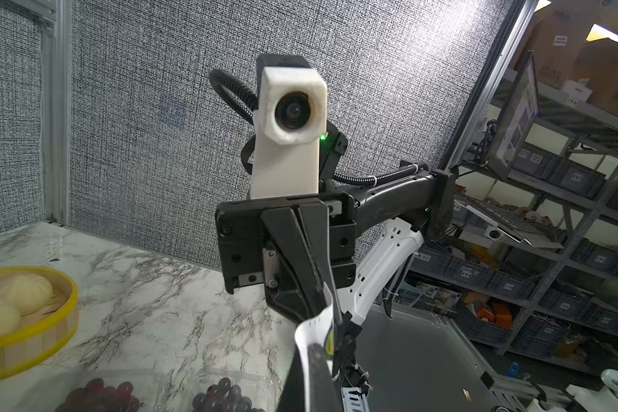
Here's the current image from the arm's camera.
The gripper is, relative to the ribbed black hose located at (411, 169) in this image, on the left.
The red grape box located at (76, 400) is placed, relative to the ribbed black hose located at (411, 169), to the left in this shot.
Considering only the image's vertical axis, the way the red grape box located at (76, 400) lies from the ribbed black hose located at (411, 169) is down.
